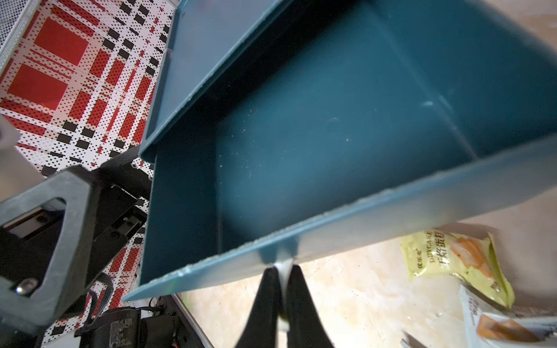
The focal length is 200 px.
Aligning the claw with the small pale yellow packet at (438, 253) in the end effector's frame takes 14 cm right and 5 cm down.
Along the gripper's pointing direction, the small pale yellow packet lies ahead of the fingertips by 7 cm.
